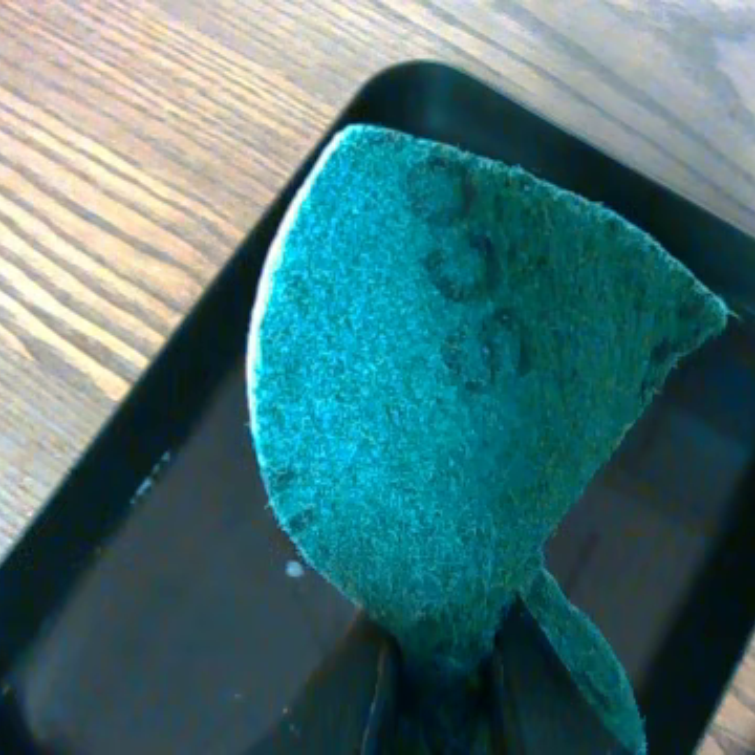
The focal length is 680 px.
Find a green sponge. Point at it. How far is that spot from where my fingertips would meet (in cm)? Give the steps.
Where the fingertips would meet: at (434, 620), depth ≈ 9.5 cm
Green sponge: at (481, 317), depth ≈ 7.6 cm
Forward = object depth − fingertip depth = 7.6 − 9.5 = -1.9 cm
Right of the fingertips ≈ 0.5 cm
Down from the fingertips ≈ -4.1 cm
Straight-line distance = √(forward² + right² + down²) = √((-1.9)² + 0.5² + (-4.1)²) = 4.5 cm
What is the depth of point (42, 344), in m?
0.241
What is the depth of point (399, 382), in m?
0.075
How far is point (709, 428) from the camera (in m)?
0.239
